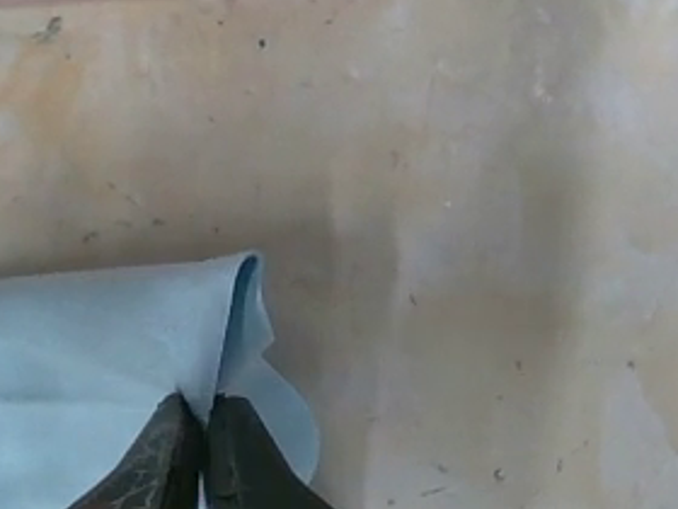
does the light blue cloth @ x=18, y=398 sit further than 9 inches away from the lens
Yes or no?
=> No
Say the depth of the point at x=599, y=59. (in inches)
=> 5.5 inches
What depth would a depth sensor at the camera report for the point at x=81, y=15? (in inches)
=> 6.5 inches
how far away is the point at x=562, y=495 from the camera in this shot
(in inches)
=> 6.0 inches
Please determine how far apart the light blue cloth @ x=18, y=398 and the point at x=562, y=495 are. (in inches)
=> 4.0 inches
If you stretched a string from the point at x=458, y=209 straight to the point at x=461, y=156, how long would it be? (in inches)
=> 0.3 inches
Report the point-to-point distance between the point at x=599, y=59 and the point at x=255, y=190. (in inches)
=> 2.2 inches
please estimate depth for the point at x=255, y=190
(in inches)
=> 6.3 inches
